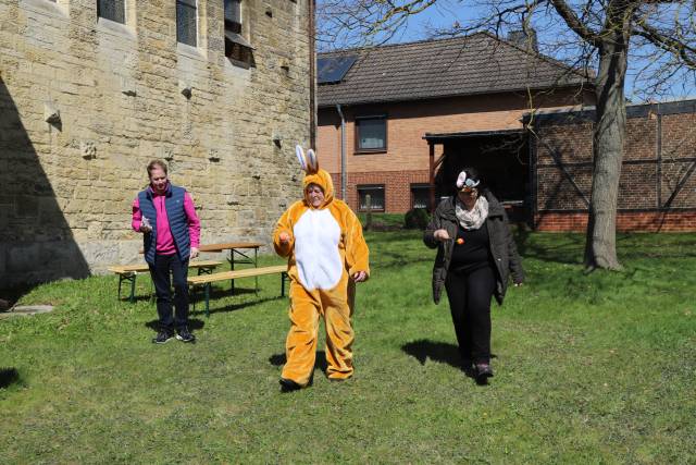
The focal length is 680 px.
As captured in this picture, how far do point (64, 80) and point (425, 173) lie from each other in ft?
58.6

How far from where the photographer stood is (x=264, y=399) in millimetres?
5230

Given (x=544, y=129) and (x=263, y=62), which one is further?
(x=544, y=129)

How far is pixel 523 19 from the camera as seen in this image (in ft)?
37.2

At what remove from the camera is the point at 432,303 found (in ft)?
30.7

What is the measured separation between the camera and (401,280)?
1109cm

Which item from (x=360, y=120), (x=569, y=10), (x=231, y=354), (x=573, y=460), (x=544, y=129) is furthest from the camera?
(x=360, y=120)

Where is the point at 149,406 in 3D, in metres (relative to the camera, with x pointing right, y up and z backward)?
(-1.50, -1.31, -5.11)

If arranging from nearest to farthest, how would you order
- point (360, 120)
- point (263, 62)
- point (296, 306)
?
point (296, 306)
point (263, 62)
point (360, 120)

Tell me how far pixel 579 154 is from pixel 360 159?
11.1 m

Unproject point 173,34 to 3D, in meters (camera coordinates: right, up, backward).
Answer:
(-3.52, 4.00, -13.68)

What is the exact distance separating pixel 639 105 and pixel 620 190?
242 cm

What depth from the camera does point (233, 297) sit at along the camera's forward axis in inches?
399

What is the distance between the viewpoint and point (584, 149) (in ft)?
64.0

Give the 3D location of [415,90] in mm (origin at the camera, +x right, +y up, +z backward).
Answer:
(2778, 5778, -27688)

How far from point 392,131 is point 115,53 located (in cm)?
1691

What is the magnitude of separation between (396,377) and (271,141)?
447 inches

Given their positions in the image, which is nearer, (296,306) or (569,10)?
(296,306)

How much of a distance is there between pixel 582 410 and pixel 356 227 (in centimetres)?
225

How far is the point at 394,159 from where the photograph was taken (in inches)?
1113

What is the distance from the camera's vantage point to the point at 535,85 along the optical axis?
2494 cm

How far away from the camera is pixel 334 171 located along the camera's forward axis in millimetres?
29203

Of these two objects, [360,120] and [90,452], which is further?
[360,120]
